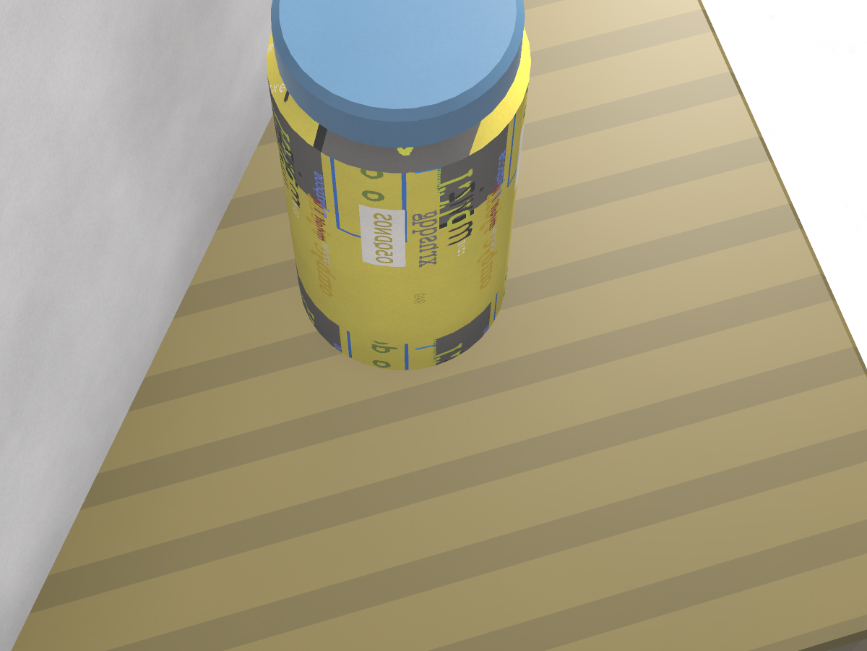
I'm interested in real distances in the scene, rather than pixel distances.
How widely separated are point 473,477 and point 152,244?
0.113 meters

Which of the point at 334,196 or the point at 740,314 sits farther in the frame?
the point at 740,314

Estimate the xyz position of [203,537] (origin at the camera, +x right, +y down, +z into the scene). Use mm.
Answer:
(-65, 60, 456)

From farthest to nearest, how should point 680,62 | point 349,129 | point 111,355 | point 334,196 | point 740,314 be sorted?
point 680,62, point 740,314, point 111,355, point 334,196, point 349,129

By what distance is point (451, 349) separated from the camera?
18.36 inches

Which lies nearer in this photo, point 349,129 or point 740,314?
point 349,129

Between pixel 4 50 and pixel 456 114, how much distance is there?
0.097 metres

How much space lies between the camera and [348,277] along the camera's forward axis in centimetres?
42.3

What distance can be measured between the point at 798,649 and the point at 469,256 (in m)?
0.143

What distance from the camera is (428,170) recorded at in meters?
0.368

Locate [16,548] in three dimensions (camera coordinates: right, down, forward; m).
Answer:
(-0.108, 0.058, 0.419)

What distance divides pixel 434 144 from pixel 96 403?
0.135 m

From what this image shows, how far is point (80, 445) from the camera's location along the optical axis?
44.1 centimetres

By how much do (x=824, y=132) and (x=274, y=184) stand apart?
106.1 cm

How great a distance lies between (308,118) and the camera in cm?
36.9

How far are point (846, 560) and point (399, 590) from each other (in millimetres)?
126

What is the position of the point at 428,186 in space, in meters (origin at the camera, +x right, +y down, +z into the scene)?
(-0.001, -0.032, 0.374)

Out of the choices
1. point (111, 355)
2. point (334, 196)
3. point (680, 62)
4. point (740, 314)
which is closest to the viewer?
point (334, 196)

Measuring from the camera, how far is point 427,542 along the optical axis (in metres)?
0.456

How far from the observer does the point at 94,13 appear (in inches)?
13.94

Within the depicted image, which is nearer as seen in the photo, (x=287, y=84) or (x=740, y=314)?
(x=287, y=84)

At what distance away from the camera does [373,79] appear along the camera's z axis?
0.354 meters

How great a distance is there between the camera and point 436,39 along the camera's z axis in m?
0.358
